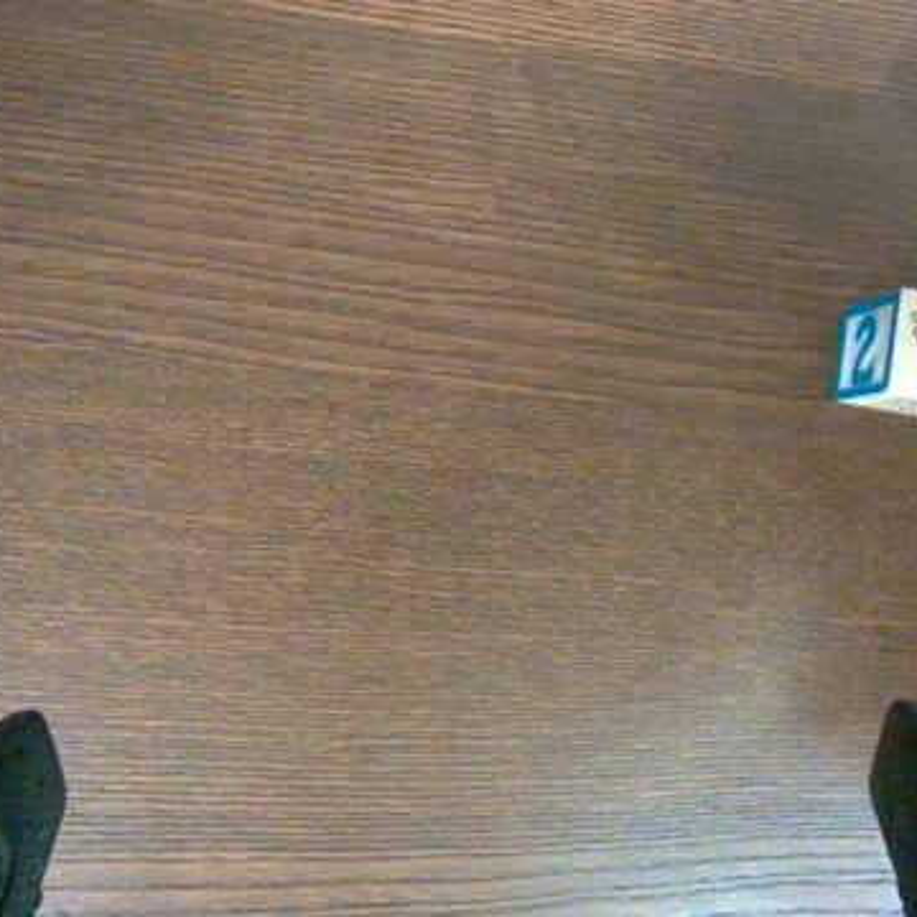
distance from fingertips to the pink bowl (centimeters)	not in this picture
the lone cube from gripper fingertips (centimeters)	19.1
